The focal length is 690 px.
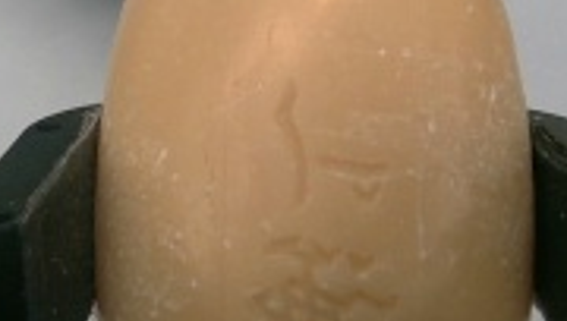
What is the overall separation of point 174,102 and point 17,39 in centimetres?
15.9

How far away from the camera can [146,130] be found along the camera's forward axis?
3.19 inches

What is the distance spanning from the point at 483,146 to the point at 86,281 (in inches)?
2.09

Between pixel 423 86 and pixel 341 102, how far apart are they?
0.033ft

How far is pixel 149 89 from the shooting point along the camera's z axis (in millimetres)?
82

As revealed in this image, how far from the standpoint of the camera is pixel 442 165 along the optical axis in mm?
79

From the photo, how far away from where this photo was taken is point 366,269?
7.6cm

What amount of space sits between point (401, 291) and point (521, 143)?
28 millimetres

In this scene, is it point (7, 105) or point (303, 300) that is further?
point (7, 105)

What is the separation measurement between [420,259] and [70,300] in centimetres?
4.2

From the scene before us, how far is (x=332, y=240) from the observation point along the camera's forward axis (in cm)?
7.5

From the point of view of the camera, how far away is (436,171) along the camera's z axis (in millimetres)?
79

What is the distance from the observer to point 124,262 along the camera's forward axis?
8.1 cm

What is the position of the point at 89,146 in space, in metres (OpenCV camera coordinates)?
(-0.026, -0.002, 0.091)

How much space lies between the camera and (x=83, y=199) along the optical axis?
8.8 centimetres

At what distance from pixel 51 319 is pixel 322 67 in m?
0.042

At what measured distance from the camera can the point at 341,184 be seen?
2.99 inches

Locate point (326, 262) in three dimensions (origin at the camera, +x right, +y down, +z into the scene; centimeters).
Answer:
(0.5, 1.1, 7.5)

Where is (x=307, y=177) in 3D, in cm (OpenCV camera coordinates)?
(0.3, 0.2, 7.6)

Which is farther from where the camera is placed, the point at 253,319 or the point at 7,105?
the point at 7,105

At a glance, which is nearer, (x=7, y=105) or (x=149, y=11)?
(x=149, y=11)
